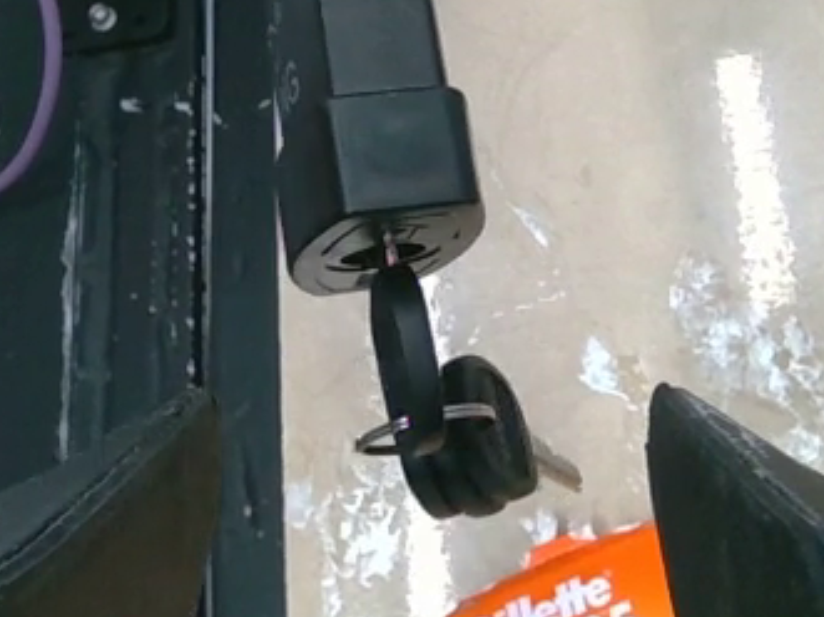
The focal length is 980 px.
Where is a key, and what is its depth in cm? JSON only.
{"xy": [489, 463], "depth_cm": 14.9}
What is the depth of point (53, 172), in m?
0.48
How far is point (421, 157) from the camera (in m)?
0.13
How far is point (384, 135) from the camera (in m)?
0.13
